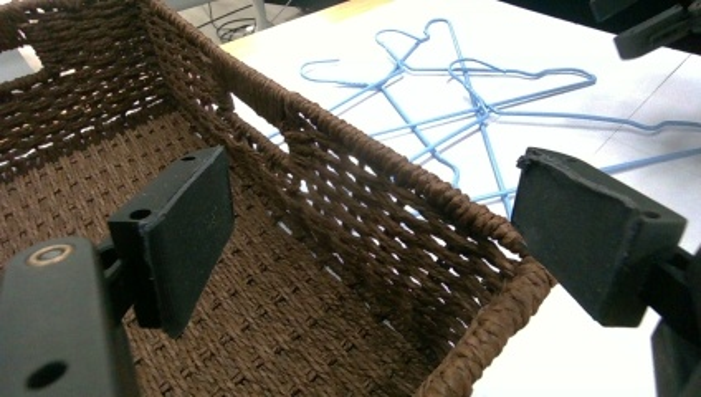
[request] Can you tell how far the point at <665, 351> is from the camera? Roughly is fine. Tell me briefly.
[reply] 64 mm from the camera.
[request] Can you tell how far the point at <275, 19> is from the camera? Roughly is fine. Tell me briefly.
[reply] 2133 mm from the camera.
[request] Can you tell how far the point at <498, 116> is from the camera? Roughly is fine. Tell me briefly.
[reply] 372 mm from the camera.
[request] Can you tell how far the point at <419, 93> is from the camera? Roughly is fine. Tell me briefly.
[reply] 402 mm from the camera.
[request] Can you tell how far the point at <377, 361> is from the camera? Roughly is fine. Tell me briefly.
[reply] 202 mm from the camera.
